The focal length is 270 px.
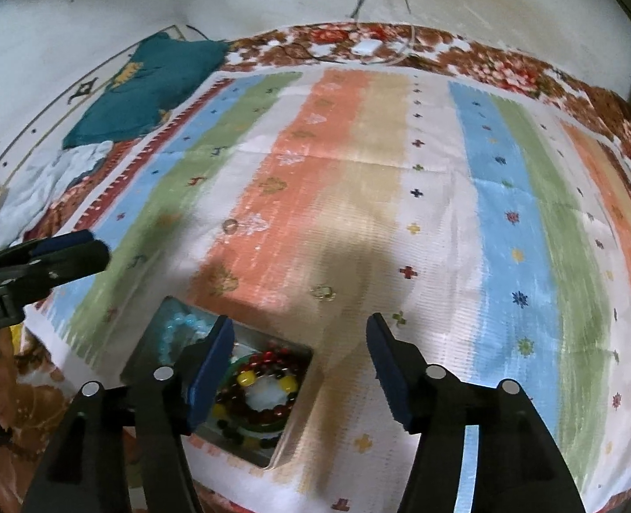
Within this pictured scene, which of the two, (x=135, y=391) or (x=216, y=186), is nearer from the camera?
(x=135, y=391)

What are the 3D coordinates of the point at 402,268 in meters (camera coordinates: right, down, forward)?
(0.090, 0.013, 0.269)

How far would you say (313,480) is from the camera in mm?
161

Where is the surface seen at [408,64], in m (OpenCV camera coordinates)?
(0.265, -0.533, 0.579)

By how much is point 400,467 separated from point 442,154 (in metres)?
0.401

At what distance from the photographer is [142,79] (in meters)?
0.591

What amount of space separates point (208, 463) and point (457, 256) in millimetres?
323

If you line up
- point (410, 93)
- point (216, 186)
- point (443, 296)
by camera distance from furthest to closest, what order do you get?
point (410, 93) → point (216, 186) → point (443, 296)

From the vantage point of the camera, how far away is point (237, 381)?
0.683ft

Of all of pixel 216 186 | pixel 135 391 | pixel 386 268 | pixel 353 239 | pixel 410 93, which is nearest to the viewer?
pixel 135 391

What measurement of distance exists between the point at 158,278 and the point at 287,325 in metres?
0.177

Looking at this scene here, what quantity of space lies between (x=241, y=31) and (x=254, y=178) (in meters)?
0.988

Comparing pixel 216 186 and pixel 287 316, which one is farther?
pixel 216 186

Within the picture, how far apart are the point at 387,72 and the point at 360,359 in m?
0.673

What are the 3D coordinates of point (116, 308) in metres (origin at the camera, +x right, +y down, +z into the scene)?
(-0.254, 0.067, 0.273)

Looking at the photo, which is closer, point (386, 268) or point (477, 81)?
point (386, 268)

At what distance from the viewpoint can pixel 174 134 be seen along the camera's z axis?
520 millimetres

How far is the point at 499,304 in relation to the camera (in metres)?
0.229

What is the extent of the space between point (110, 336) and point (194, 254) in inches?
6.15

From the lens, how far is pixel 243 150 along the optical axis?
0.424 m

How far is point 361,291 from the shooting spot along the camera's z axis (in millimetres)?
260

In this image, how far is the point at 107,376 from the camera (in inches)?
8.68

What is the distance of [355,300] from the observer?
0.840ft
